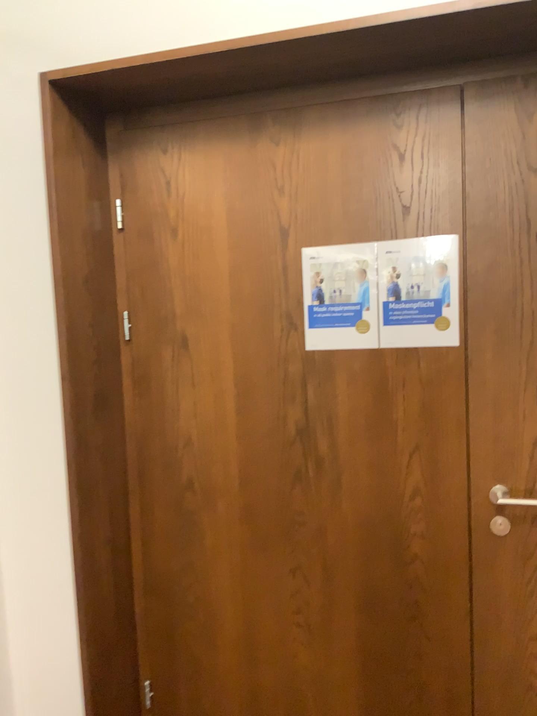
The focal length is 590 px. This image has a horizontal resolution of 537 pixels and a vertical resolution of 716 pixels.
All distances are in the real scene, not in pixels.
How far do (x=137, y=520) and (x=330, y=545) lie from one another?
65 centimetres

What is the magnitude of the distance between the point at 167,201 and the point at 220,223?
0.19 m

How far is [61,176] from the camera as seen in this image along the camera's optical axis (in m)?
1.67

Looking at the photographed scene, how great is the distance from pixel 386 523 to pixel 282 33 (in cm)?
133

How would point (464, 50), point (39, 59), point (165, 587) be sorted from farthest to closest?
point (165, 587), point (39, 59), point (464, 50)

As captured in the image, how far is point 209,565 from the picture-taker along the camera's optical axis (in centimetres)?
188

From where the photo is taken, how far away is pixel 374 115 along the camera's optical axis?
164cm

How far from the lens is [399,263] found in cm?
165

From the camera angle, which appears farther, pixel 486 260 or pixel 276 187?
pixel 276 187

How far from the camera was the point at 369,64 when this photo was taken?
154cm

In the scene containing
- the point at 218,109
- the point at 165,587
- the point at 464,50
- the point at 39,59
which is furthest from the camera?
the point at 165,587

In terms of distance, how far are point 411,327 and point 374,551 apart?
2.18 ft

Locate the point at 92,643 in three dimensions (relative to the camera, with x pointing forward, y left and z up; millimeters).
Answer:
(1759, 519, -869)

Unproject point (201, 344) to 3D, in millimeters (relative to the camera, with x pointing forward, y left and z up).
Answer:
(1815, 202, 19)

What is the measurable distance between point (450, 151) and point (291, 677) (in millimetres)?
1606

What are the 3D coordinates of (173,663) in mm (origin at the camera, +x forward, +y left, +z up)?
(1929, 305, -1017)

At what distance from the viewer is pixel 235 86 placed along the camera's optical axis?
1683mm

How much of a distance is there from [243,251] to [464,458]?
2.83 ft

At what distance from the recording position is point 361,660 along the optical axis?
177cm

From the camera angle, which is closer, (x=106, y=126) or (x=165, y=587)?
(x=106, y=126)

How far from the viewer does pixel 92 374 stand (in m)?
1.79

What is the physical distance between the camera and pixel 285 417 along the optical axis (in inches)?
69.5

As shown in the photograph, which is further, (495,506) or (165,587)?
(165,587)
